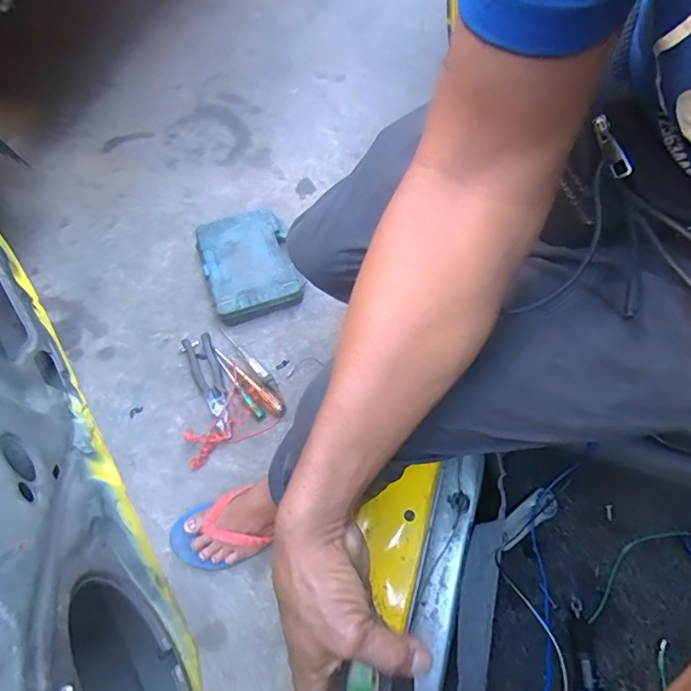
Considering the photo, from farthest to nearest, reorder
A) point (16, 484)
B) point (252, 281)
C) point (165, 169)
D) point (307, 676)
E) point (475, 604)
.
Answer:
1. point (165, 169)
2. point (252, 281)
3. point (475, 604)
4. point (16, 484)
5. point (307, 676)

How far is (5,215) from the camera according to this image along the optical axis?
1046 millimetres

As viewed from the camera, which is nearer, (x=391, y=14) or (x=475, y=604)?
(x=475, y=604)

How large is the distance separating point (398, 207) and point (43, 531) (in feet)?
1.074

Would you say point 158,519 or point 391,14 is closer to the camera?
point 158,519

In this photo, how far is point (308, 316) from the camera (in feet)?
3.175

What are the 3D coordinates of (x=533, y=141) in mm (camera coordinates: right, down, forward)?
(95, -104, 242)

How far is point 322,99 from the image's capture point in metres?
1.249

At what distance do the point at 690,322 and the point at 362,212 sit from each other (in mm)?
327

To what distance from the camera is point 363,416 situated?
0.951 feet

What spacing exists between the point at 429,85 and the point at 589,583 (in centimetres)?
124.9

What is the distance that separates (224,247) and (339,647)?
2.720 ft

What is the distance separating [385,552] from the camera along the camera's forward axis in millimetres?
493

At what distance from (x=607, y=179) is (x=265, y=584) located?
2.345 ft

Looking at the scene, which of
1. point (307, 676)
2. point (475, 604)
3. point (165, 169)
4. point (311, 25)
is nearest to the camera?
point (307, 676)

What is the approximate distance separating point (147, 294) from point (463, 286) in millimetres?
874

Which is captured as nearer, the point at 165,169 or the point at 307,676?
the point at 307,676

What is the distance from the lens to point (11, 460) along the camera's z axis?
1.228ft

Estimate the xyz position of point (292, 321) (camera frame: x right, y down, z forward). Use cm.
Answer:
(-10.8, -4.9, 96.7)

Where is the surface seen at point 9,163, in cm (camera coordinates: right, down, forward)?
(-71.2, -38.6, 101.3)

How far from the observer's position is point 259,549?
750 mm

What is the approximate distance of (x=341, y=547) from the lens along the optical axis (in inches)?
12.33

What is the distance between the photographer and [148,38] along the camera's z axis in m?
1.332
